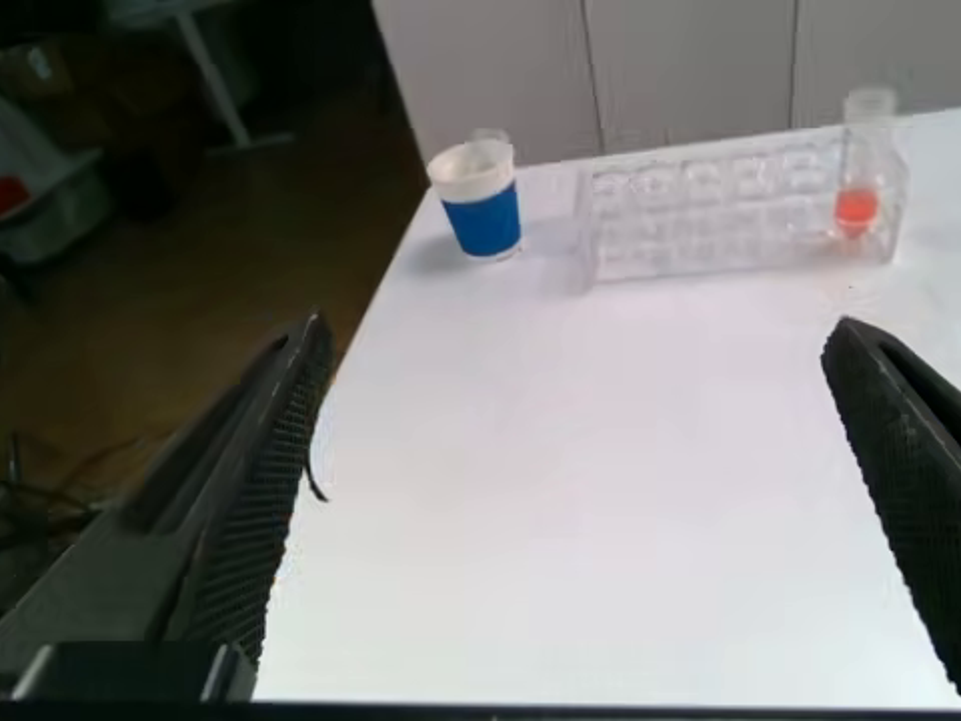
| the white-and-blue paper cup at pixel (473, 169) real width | 6.4 centimeters |
